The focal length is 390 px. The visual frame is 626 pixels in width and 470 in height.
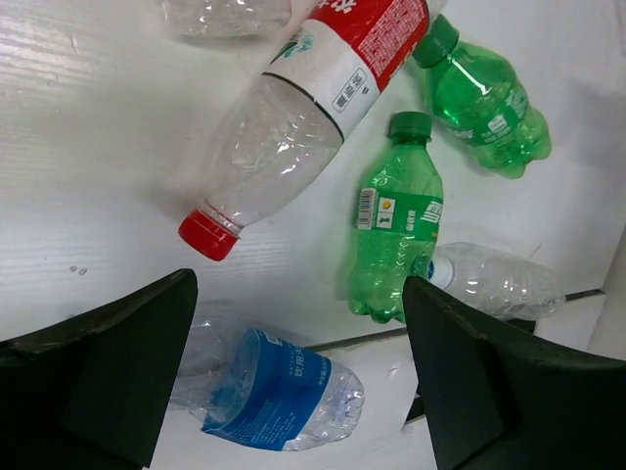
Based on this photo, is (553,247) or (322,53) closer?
(322,53)

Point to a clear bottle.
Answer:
(494, 284)

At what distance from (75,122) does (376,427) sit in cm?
38.9

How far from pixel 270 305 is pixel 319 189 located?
0.10m

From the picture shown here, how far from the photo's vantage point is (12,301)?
0.694ft

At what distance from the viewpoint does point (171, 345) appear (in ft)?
0.42

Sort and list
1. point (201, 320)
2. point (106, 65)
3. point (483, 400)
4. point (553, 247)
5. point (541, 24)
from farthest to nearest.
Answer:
point (553, 247), point (541, 24), point (201, 320), point (106, 65), point (483, 400)

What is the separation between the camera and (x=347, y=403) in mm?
309

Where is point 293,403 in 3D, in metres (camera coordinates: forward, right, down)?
(0.270, -0.013, 0.116)

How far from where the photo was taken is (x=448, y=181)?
35.7cm

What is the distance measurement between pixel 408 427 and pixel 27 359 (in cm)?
45.8

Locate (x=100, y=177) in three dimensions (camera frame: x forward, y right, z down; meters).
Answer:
(0.215, -0.120, -0.034)

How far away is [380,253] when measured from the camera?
279mm

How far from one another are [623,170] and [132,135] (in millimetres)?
613

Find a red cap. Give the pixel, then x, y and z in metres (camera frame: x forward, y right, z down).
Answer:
(208, 234), at (0.213, -0.058, -0.002)

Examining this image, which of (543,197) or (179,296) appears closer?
(179,296)

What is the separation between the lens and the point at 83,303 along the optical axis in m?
0.23

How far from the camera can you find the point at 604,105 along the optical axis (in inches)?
17.76

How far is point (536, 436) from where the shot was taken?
0.203ft

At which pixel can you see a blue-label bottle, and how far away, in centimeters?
[279,392], 26.0 centimeters
